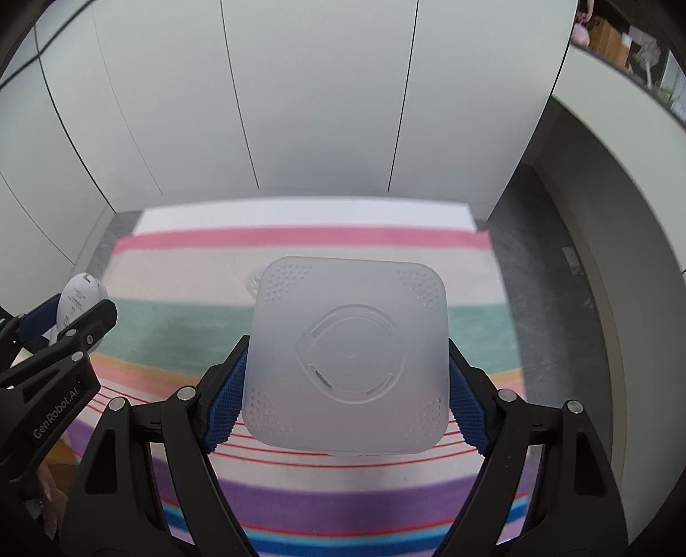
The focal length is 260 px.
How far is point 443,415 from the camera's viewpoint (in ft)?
0.318

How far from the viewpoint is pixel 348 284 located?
11.5 centimetres

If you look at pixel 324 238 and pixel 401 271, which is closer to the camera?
pixel 401 271

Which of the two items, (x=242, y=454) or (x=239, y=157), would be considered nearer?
(x=242, y=454)

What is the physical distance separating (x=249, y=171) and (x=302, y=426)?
2.968 ft

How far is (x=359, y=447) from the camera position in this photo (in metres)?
0.090

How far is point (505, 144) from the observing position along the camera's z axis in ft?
2.169

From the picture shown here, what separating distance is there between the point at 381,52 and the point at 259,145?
1.538 ft

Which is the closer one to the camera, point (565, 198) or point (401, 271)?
point (401, 271)

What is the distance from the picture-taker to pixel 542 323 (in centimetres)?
74.3

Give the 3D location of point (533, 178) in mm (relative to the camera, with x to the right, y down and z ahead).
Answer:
(1103, -536, 1189)

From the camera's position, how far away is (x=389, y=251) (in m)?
0.324

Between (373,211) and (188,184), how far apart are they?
87.5 centimetres

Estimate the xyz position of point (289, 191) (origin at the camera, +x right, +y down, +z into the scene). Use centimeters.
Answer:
(-20.0, -28.7, 91.9)

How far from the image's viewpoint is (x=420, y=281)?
119 millimetres

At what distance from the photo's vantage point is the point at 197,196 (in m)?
0.937

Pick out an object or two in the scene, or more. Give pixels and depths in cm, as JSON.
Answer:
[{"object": "box", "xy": [347, 355], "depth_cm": 10.4}]

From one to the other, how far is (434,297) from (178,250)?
34.2 cm
